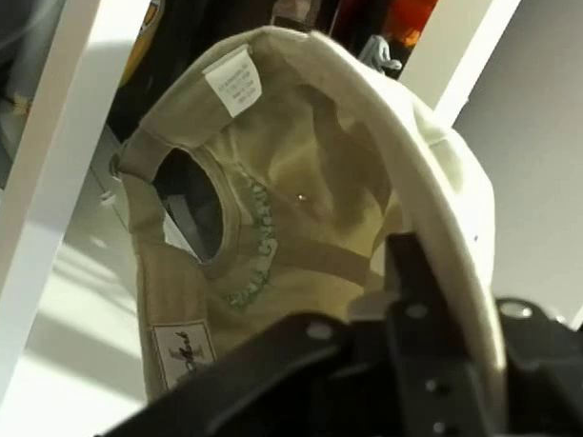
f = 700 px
How far off is the cap seen at (x=314, y=139) from whoever took this picture?

about 192 millimeters

What's the camera's distance to the shelf seen at (x=67, y=130)?

about 275 millimeters

What's the depth to point (x=515, y=1)?

about 352 millimeters

Can you tell me whether point (x=80, y=181) or point (x=535, y=220) is closer to the camera?

point (x=80, y=181)

Point (x=505, y=308) nearer to the lens than point (x=56, y=184)?

yep

How far back is point (x=449, y=97) relative to point (x=280, y=349), as seen by the camera?

about 253 millimeters

What distance is there between the shelf seen at (x=67, y=130) and the cap seen at (x=314, y=139)?

about 127 millimeters

